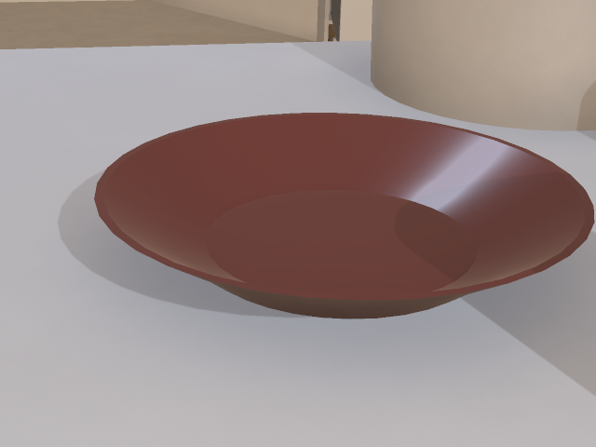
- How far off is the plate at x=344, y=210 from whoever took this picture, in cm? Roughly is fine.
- approximately 38 centimetres
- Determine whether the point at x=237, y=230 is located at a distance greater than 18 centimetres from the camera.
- yep
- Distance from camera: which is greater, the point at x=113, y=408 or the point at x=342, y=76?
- the point at x=342, y=76
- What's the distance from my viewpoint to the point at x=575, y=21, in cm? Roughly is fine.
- approximately 47 centimetres
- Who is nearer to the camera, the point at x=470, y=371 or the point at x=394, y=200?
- the point at x=470, y=371
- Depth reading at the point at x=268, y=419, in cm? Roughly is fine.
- approximately 27 centimetres
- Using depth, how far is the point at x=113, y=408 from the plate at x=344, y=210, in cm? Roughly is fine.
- approximately 14 centimetres
